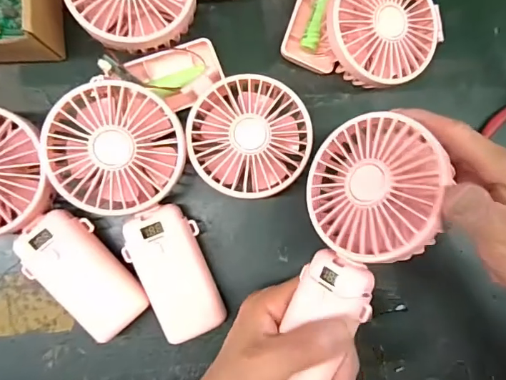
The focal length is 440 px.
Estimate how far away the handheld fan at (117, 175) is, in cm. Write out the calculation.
Edges: (59, 98), (225, 320)
True size ≈ 19.6 cm
Apparent size = sqrt((225 - 59)^2 + (320 - 98)^2) = 277 px
Distance = focal length * true size / apparent size = 440 * 19.6 / 277 = 31.1 cm
